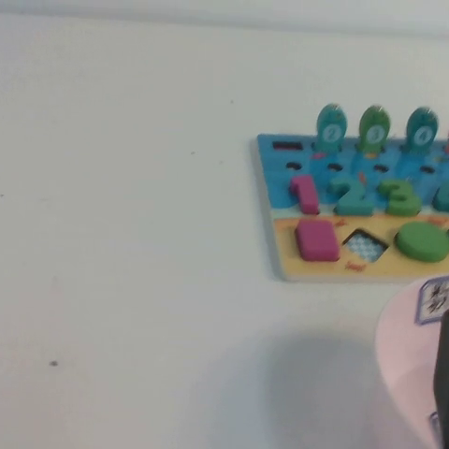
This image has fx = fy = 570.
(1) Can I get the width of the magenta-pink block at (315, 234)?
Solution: Roughly 3 cm.
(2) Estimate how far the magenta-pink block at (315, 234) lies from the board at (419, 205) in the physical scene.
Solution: ~9 cm
